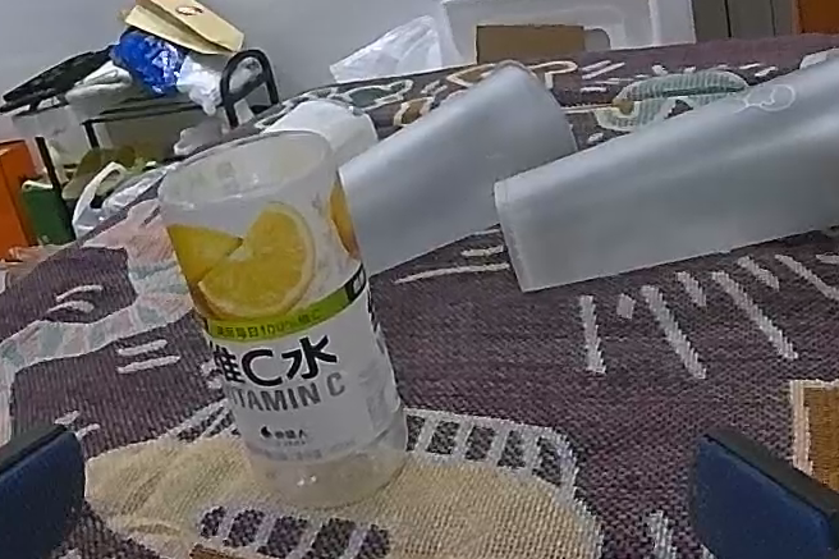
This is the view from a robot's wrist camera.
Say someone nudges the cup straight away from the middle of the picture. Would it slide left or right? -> Right
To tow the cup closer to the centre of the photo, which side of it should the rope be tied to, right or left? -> Left
